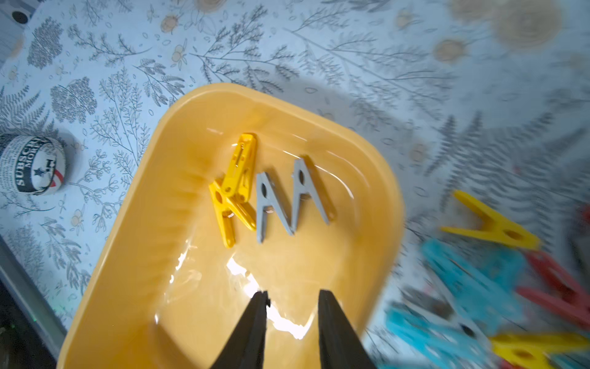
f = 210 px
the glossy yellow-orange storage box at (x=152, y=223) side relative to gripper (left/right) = left
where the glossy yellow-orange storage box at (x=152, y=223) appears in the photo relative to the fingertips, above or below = above
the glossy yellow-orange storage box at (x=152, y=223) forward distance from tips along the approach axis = 6.7 cm
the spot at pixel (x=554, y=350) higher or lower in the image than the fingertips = lower
